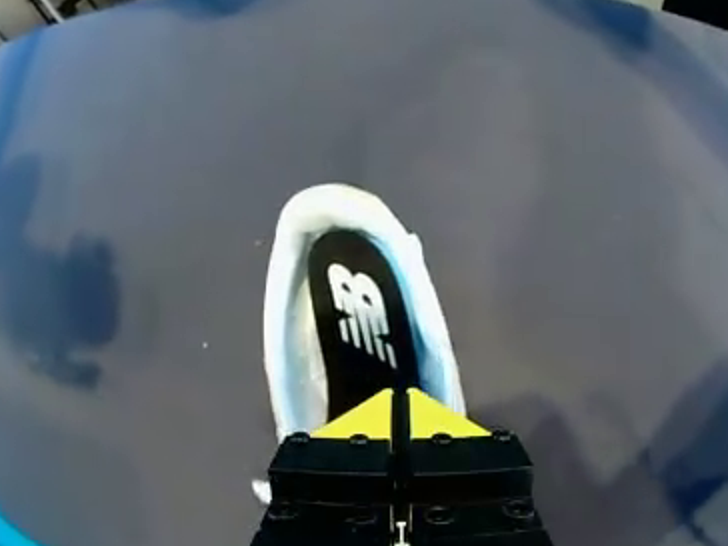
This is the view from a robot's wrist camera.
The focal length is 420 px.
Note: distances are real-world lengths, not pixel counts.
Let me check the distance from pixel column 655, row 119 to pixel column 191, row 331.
About 437 mm.
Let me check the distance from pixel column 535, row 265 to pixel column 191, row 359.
About 262 mm.
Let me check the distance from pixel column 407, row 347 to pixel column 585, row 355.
About 142 mm.
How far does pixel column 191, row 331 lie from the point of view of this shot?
About 301 mm.
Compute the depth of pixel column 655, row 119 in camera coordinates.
About 303 mm.
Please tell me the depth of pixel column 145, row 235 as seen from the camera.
About 325 mm.
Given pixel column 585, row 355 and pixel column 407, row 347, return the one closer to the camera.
Pixel column 407, row 347.
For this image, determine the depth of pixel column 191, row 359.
About 296 mm.
